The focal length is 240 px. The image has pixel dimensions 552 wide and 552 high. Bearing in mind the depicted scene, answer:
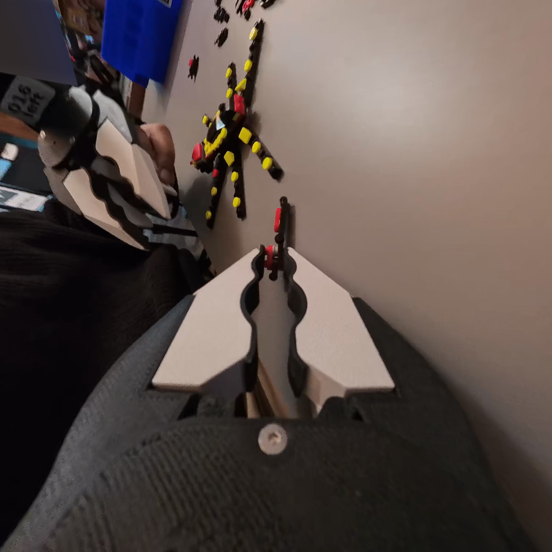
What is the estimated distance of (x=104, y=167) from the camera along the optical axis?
22.2 centimetres

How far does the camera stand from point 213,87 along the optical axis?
0.28m

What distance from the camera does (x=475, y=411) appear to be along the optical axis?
0.263 ft

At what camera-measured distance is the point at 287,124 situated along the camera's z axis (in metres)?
0.17

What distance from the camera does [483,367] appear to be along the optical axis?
79mm

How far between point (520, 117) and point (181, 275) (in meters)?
0.29

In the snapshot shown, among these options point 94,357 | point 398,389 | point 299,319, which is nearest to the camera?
point 398,389

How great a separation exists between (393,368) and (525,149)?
0.08 metres

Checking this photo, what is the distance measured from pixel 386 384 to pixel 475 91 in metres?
0.10

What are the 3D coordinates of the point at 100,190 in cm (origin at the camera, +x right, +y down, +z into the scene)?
(-15.1, -7.3, 20.6)

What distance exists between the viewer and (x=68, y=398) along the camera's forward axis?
0.20 metres

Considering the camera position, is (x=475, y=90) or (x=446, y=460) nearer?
(x=446, y=460)

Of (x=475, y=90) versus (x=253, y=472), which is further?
(x=475, y=90)

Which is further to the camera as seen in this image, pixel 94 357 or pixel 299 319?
pixel 94 357

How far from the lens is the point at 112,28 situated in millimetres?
394

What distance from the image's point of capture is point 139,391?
63 mm

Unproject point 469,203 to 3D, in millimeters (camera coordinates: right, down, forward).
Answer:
(67, -25, 84)

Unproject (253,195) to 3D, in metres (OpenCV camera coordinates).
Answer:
(-0.018, -0.064, 0.194)

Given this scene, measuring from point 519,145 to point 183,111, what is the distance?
1.368ft

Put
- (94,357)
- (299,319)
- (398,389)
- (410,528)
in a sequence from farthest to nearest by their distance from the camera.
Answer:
(94,357), (299,319), (398,389), (410,528)

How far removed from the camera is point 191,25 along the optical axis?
35.6cm

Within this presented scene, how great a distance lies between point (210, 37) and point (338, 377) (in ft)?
1.32

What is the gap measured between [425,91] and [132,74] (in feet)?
1.87
